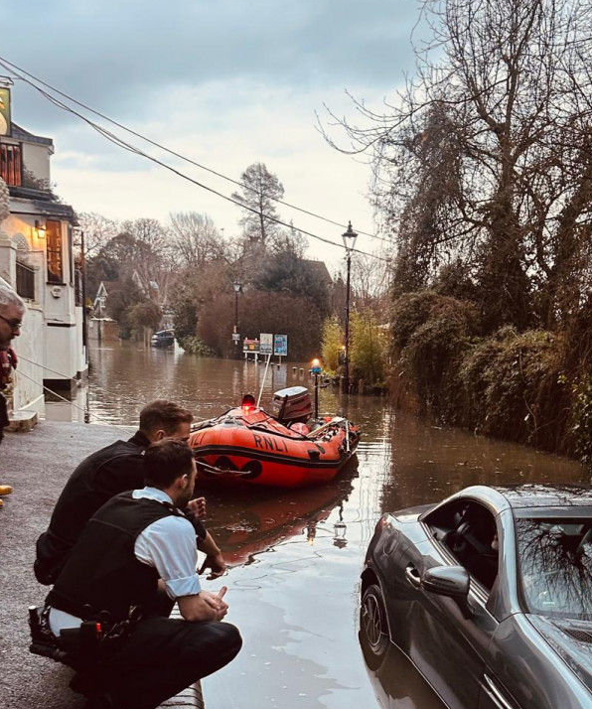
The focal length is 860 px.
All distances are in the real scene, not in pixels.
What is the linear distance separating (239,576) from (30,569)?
222 centimetres

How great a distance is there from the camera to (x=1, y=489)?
890 centimetres

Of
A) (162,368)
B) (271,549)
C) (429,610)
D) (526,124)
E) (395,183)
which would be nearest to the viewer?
(429,610)

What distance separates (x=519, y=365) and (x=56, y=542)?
56.4 feet

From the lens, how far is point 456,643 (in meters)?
4.21

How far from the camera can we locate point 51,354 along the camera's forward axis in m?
27.5

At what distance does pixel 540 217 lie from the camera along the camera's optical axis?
17577 mm

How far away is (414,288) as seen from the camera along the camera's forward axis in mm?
28140

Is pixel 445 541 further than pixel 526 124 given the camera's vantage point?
No

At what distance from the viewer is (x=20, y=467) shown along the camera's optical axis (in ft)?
35.5

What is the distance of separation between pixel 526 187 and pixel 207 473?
654 centimetres

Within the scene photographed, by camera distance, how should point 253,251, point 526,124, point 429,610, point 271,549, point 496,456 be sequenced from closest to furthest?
point 429,610 < point 271,549 < point 526,124 < point 496,456 < point 253,251

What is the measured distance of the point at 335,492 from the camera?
13502 millimetres

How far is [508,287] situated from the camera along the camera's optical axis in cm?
2471

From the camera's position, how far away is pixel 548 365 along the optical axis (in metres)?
18.4

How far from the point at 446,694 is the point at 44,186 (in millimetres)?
33341

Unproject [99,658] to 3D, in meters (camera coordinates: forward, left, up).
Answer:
(3.74, 0.86, -1.33)

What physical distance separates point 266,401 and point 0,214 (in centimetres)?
1587

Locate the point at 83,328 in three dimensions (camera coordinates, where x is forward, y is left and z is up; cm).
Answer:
(4181, 991, 115)

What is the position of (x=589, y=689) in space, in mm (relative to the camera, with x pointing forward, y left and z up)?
(3114, -1125, -1285)

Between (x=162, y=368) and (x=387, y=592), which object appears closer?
(x=387, y=592)

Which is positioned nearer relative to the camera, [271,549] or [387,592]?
[387,592]

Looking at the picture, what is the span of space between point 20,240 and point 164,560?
57.0 ft
